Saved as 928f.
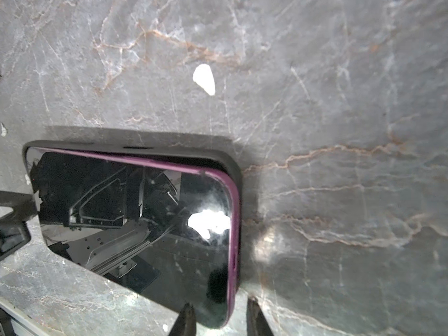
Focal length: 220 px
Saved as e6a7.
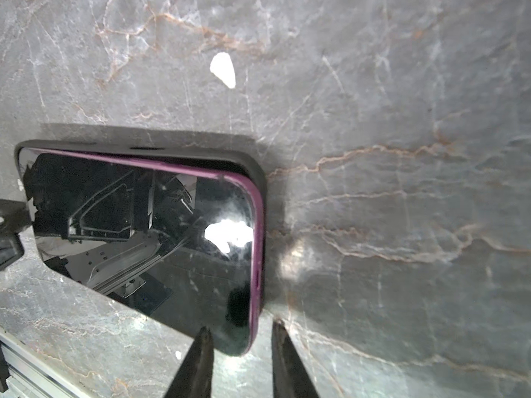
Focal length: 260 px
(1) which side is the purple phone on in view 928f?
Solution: left
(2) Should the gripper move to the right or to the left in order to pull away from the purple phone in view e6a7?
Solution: right
